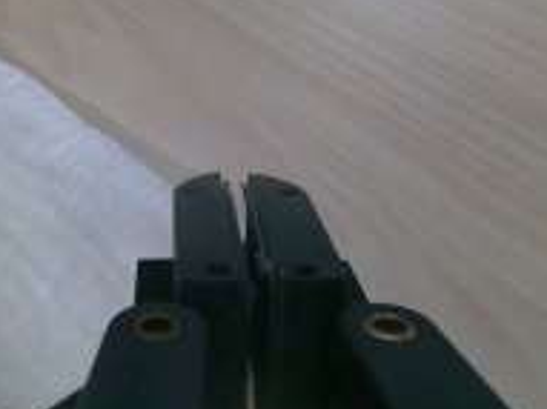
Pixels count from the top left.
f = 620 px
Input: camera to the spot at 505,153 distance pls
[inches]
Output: About 6.9 inches
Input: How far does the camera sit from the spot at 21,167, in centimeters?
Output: About 16.8 centimeters
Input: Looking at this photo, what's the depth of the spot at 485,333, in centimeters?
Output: About 14.6 centimeters
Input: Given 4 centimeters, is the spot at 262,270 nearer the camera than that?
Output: No
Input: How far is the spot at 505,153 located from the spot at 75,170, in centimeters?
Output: About 11.5 centimeters
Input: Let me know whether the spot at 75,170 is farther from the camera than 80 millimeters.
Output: Yes
